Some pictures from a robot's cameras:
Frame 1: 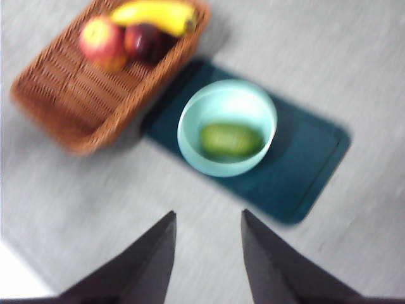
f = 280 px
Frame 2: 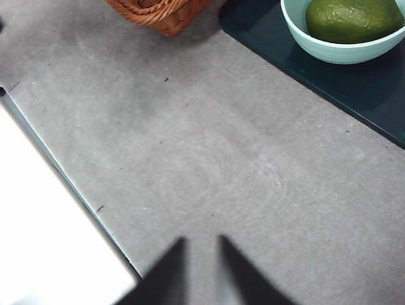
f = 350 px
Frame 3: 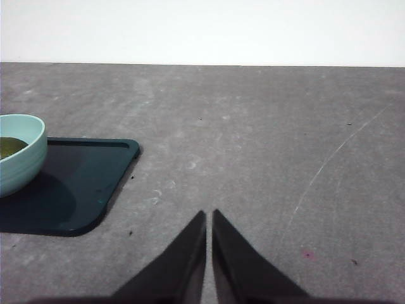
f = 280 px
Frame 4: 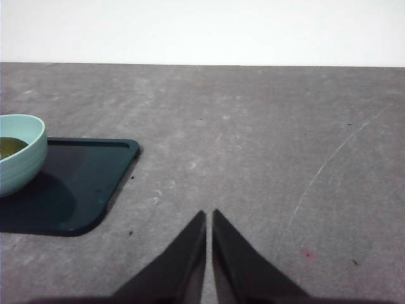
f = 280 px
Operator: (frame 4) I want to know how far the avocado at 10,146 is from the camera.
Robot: Roughly 30.0 centimetres.
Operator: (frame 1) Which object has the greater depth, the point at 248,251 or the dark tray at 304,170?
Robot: The dark tray at 304,170.
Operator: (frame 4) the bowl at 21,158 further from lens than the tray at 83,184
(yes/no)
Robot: No.
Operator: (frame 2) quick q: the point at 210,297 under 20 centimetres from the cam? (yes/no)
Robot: No.
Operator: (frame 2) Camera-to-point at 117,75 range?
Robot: Roughly 41.4 centimetres.
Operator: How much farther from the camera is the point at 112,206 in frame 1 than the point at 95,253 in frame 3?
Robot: 15.5 centimetres.
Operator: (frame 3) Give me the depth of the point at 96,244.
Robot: Roughly 25.8 centimetres.
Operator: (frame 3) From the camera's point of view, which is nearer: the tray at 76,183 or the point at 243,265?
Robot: The point at 243,265.
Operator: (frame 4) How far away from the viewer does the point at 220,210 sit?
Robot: Roughly 28.9 centimetres.
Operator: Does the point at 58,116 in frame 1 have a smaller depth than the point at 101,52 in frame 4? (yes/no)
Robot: Yes.
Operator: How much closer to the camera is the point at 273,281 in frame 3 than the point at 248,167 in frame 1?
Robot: 26.7 centimetres.
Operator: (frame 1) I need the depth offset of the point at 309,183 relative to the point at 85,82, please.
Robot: Roughly -10.9 centimetres.
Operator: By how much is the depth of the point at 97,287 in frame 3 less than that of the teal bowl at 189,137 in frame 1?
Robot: 14.9 centimetres.
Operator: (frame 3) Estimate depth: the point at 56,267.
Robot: Roughly 23.9 centimetres.
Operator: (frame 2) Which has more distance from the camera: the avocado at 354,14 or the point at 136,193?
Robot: The point at 136,193.
